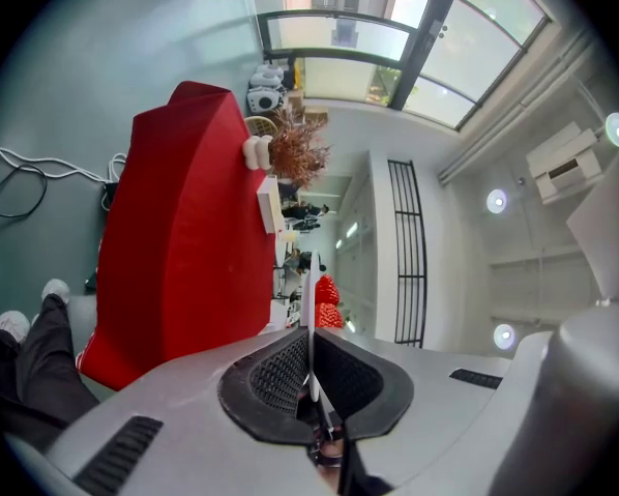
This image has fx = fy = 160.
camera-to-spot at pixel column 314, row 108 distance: 2.41 meters
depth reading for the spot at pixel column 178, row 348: 0.19 meters
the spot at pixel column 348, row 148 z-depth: 3.61 meters
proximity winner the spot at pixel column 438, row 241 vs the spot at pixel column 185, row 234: the spot at pixel column 185, row 234
